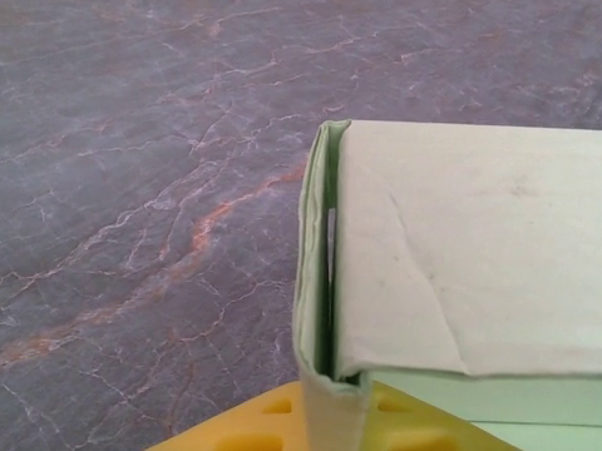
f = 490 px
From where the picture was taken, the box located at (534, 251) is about 2.3 inches away.
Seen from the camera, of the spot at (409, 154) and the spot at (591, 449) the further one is the spot at (591, 449).
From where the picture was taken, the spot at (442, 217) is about 2.4 inches away.
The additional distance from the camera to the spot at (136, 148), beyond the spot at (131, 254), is 1.9 inches.
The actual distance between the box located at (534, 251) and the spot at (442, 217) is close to 0.5 inches.
